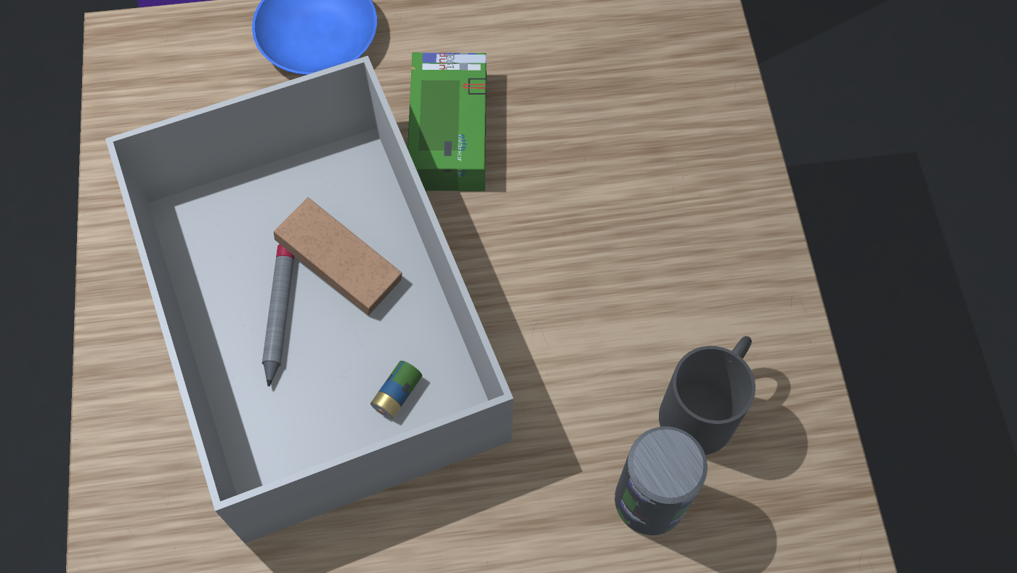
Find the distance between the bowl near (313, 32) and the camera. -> 126.1cm
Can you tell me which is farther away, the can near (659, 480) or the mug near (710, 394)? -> the mug
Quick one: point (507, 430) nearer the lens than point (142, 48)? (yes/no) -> yes
